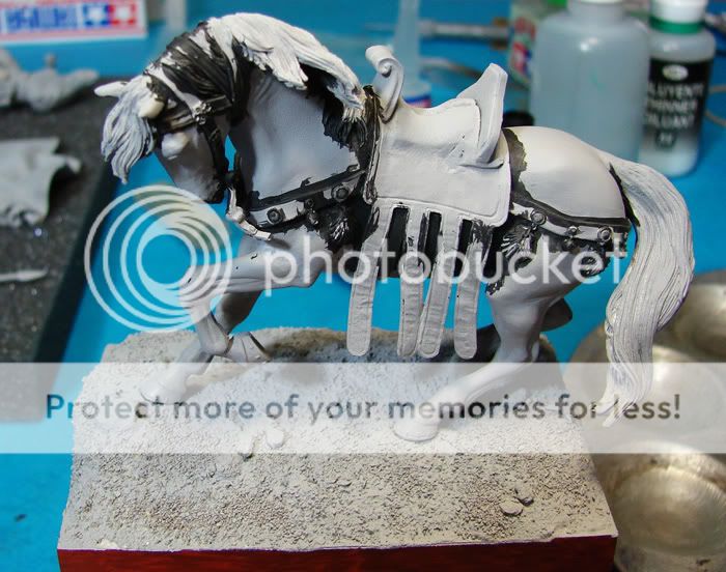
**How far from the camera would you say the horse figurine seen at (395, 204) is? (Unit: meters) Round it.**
roughly 0.26 meters

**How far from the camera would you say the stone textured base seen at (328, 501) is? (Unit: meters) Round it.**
roughly 0.28 meters

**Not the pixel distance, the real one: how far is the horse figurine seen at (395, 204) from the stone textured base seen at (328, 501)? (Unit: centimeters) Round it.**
roughly 7 centimeters

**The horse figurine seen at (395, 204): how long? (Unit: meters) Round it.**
roughly 0.13 meters

